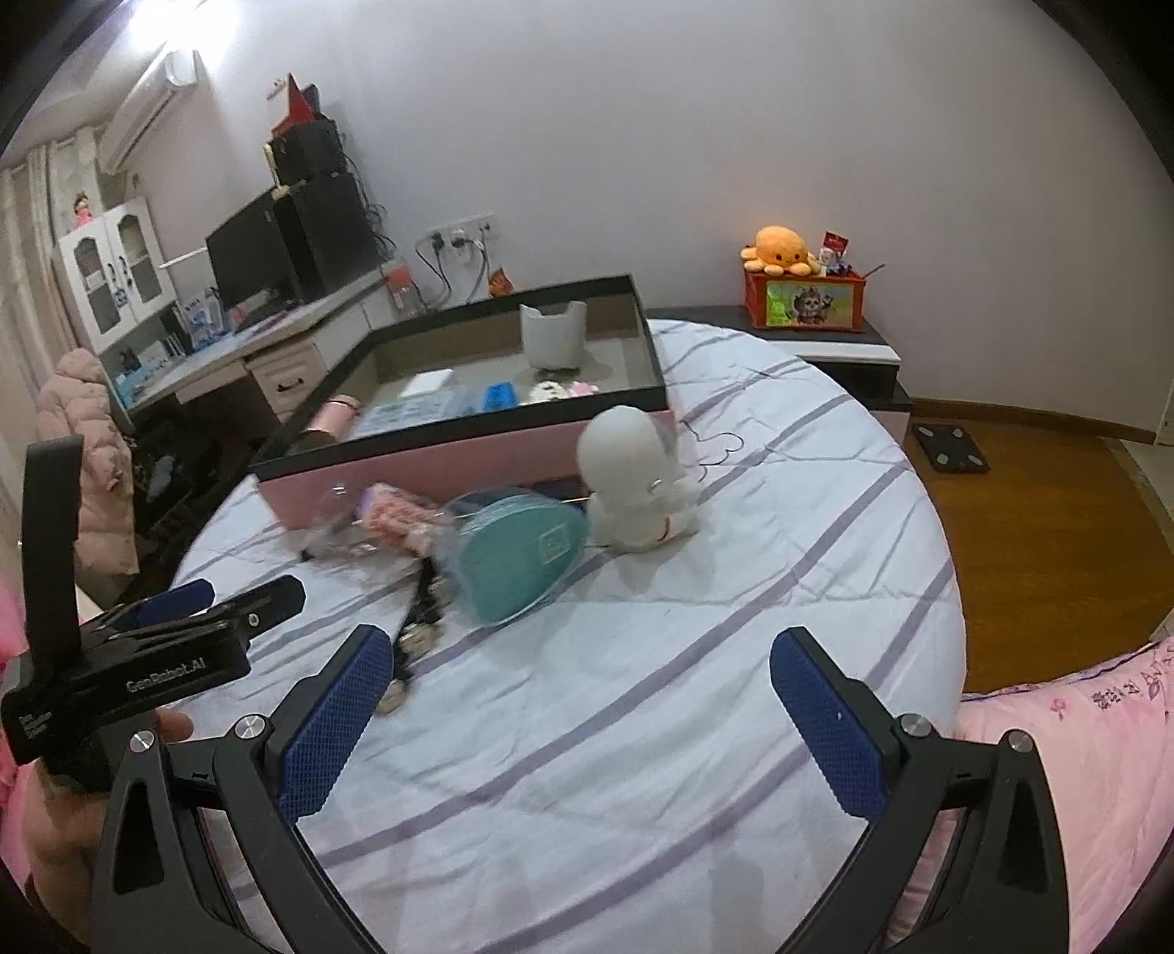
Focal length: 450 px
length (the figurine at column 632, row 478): 0.07 m.
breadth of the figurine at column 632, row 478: 0.04 m.
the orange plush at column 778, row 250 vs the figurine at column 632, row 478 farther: The orange plush.
